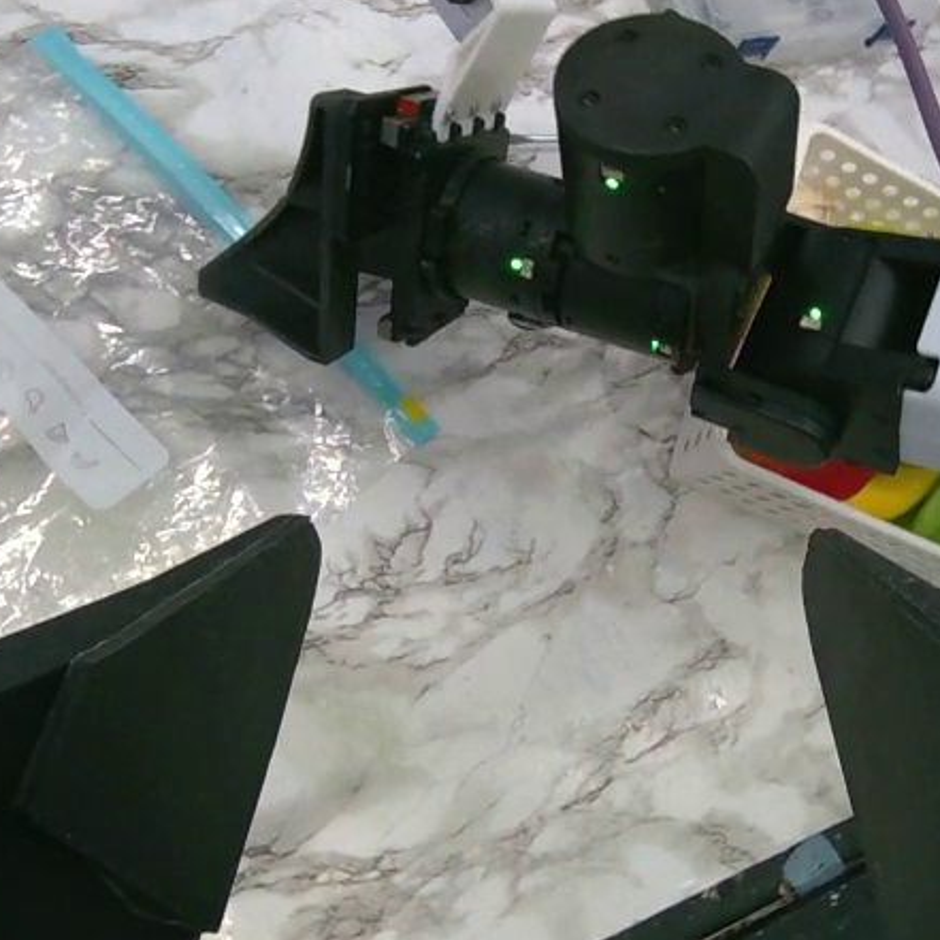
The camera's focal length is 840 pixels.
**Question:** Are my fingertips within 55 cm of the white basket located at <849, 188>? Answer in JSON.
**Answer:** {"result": true}

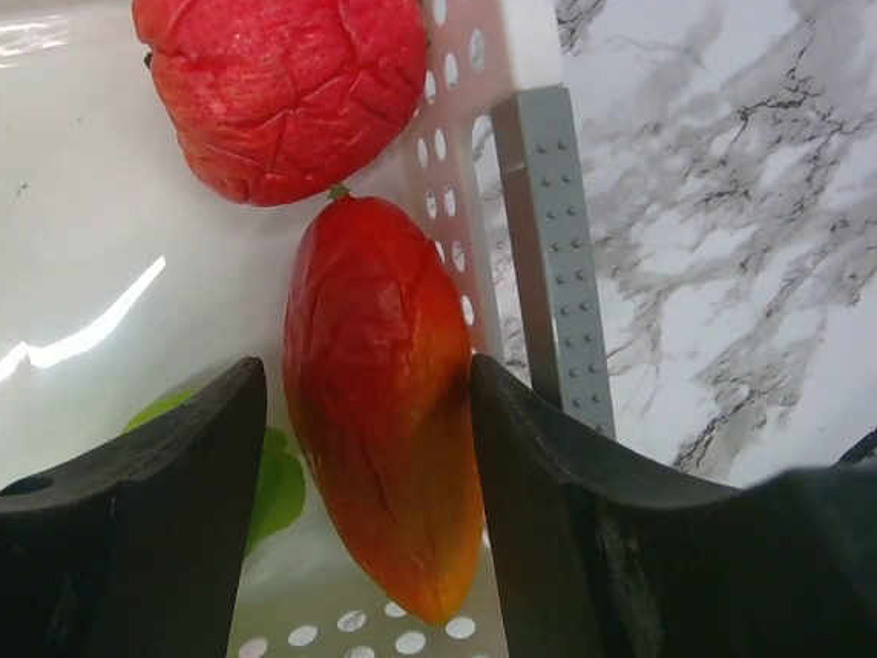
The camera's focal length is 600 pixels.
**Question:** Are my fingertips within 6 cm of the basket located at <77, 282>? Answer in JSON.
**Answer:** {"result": false}

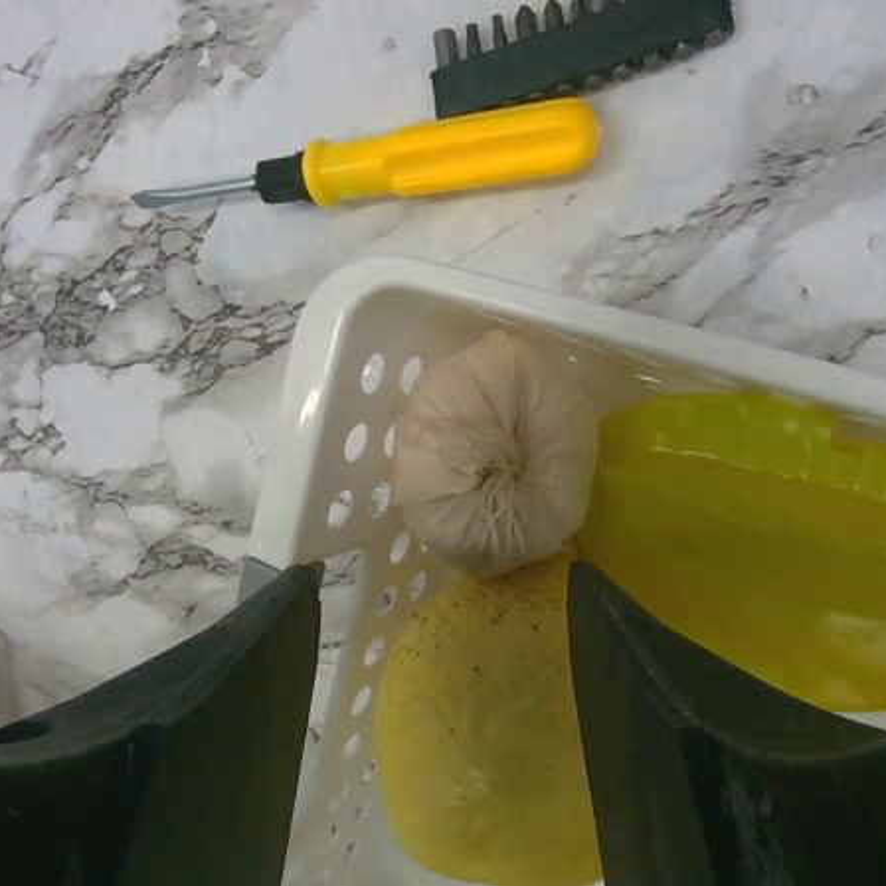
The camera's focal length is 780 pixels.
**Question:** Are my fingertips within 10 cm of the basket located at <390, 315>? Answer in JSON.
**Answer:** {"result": true}

